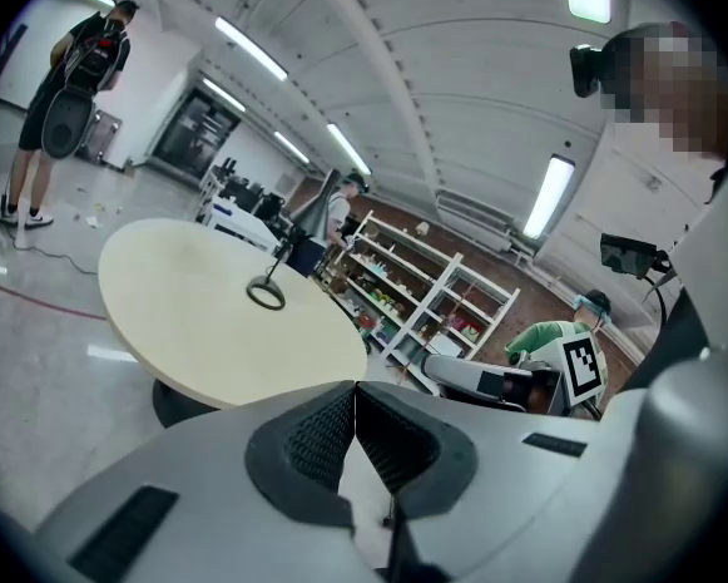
1. how far away is pixel (459,300) from the camera in this shot
I need it in feet.
8.5 ft
2. What's the range from the camera to pixel (306,321) in feet?
2.2 ft
3. camera to pixel (322,316) distance pls
I need it in feet.
2.7 ft
4. I need to know if pixel (508,171) is closer than 3 ft to the camera. Answer yes or no.
no
5. Compare the depth of pixel (485,148) and pixel (509,341); which is closer to the camera?
pixel (485,148)
